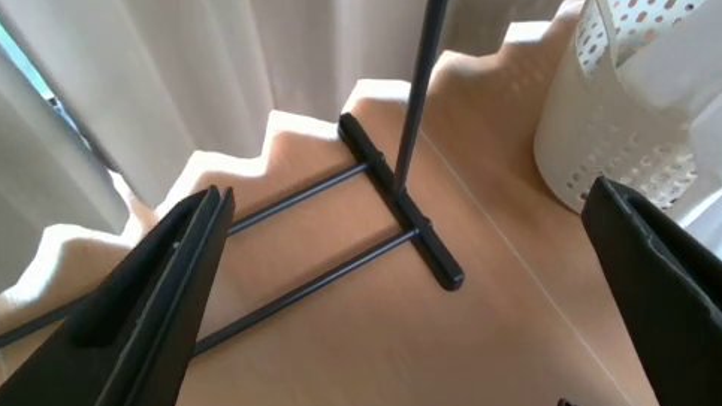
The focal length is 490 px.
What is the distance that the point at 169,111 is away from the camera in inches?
31.31

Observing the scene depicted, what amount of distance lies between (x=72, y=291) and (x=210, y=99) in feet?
1.341

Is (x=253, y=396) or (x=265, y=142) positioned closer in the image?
(x=253, y=396)

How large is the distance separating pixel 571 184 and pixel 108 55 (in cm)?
76.5

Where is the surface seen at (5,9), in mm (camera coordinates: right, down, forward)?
(-337, -184, 473)

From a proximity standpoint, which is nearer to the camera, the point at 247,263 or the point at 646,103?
the point at 646,103

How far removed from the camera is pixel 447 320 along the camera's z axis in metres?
0.836

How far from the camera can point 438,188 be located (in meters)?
0.960

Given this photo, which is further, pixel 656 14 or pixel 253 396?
pixel 656 14

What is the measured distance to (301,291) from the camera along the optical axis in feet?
2.731

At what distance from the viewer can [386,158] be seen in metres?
0.983

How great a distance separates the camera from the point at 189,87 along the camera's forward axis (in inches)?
29.67

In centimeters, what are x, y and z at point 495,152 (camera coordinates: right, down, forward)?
(27.8, -10.4, 100.9)

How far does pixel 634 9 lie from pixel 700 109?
43.3 centimetres

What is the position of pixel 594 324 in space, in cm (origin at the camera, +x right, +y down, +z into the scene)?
(41.0, 21.4, 84.1)

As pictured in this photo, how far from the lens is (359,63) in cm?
98.8

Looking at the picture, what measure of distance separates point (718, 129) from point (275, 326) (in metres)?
0.673

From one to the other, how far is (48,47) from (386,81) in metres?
0.652

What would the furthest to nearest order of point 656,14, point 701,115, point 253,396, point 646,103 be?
point 656,14, point 253,396, point 646,103, point 701,115

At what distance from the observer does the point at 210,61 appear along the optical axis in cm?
70.0

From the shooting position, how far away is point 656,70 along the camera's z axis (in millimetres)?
608

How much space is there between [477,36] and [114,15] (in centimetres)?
71.7

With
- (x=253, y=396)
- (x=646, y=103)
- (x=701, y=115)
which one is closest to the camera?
(x=701, y=115)
